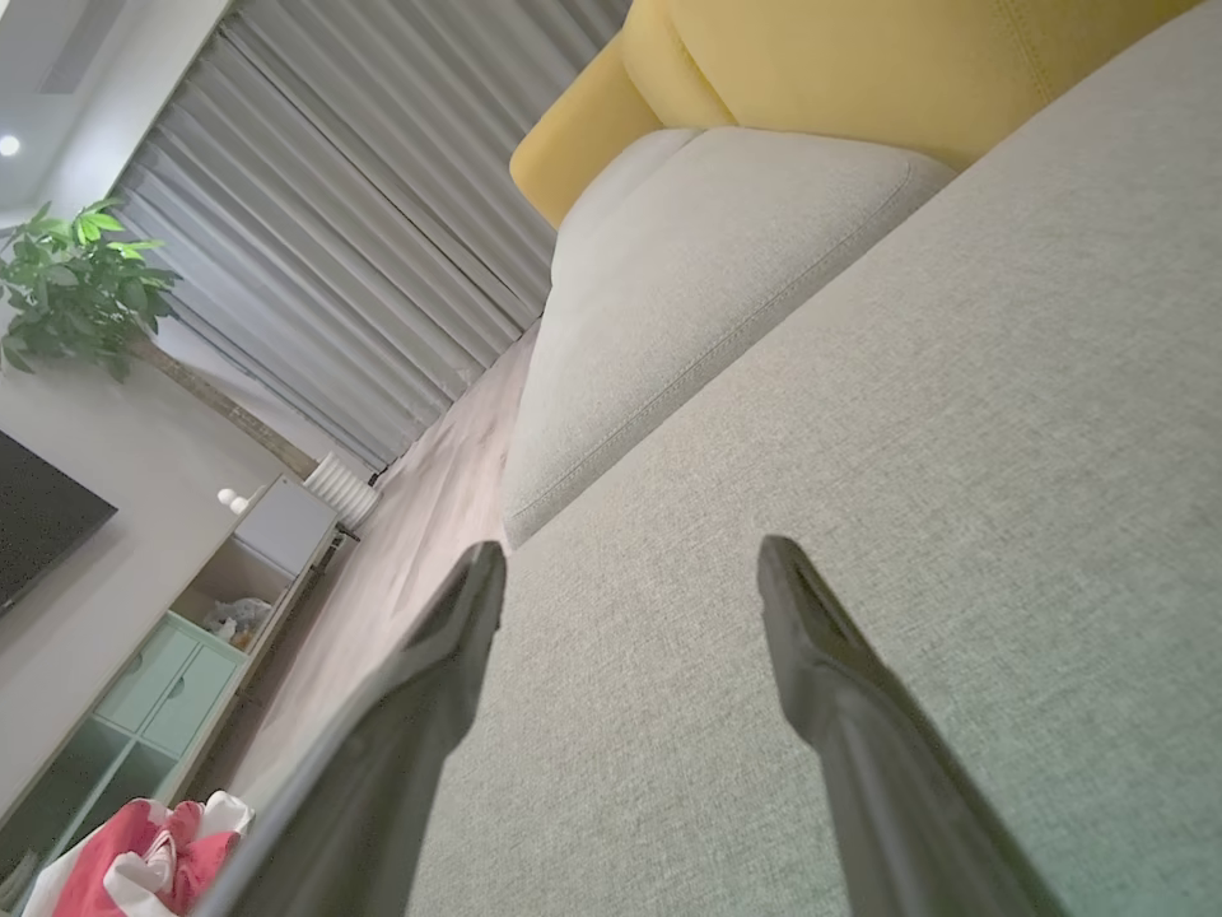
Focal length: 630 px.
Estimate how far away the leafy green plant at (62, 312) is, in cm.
282.8
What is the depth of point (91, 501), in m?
2.450
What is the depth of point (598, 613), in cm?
30.6
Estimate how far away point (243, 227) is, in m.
3.344
